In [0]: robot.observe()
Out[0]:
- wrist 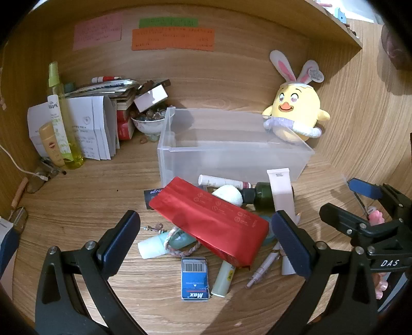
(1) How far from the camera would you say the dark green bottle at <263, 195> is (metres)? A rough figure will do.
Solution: 0.20
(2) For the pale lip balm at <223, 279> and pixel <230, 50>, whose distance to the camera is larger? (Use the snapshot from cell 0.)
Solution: pixel <230, 50>
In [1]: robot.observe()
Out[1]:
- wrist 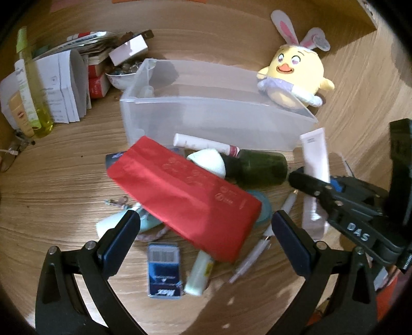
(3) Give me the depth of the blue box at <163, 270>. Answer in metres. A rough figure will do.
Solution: 0.11
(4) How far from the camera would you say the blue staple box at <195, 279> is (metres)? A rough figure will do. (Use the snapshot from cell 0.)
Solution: 0.13
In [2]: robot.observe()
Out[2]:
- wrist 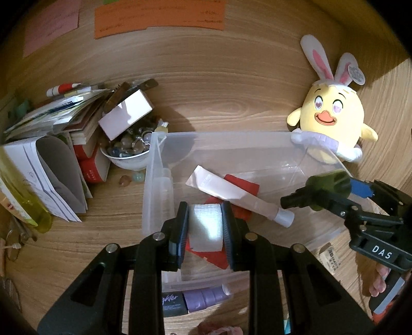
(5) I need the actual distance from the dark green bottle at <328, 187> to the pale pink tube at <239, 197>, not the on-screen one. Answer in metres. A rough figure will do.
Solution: 0.11
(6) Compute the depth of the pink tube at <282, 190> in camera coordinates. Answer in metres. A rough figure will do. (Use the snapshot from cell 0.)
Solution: 0.19
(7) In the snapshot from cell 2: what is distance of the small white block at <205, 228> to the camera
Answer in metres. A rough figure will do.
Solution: 0.10
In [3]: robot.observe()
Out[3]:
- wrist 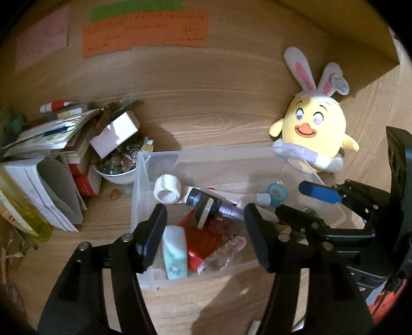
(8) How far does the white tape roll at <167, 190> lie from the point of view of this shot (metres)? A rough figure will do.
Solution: 0.21
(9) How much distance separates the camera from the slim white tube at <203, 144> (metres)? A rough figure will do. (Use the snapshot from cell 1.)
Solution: 0.18
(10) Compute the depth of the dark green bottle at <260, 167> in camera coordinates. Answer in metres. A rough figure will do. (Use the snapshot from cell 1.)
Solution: 0.16
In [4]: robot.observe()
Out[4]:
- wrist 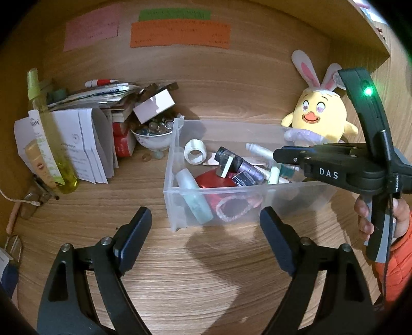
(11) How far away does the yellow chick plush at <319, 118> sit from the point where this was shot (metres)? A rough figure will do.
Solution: 0.27
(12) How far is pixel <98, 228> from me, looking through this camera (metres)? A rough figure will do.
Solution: 0.17
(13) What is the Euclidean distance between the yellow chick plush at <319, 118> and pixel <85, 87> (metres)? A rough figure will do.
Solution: 0.53
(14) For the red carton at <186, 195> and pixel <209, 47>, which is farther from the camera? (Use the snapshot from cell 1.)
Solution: pixel <209, 47>
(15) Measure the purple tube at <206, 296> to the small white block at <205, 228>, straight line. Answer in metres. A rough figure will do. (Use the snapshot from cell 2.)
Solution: 0.07
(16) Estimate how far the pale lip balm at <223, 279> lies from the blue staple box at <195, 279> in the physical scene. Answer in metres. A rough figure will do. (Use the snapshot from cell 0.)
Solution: 0.03
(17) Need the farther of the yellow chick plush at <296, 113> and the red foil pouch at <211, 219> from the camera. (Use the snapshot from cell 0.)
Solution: yellow chick plush
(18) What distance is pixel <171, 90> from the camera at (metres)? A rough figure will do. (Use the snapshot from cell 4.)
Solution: 0.31
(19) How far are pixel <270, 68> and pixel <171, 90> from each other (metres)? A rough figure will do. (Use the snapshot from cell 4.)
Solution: 0.24
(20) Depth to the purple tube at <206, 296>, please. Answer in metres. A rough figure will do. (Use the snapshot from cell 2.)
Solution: 0.11
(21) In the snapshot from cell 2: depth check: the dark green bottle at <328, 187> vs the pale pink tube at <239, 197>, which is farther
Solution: pale pink tube
